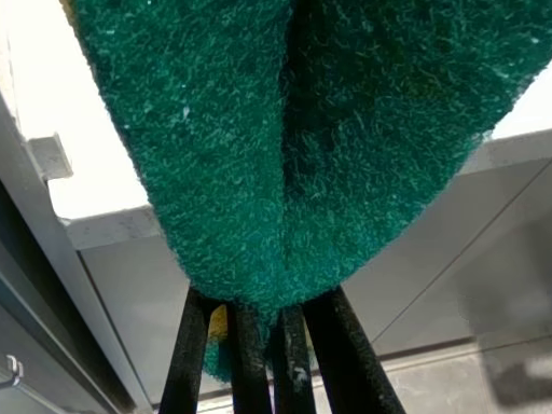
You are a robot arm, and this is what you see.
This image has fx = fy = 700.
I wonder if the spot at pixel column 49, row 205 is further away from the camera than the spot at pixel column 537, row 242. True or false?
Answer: False
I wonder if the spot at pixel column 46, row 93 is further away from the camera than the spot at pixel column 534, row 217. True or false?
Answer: False
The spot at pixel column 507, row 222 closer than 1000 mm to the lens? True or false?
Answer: True
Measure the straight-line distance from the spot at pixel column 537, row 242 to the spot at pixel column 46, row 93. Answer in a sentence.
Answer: The spot at pixel column 537, row 242 and the spot at pixel column 46, row 93 sit about 544 mm from each other.
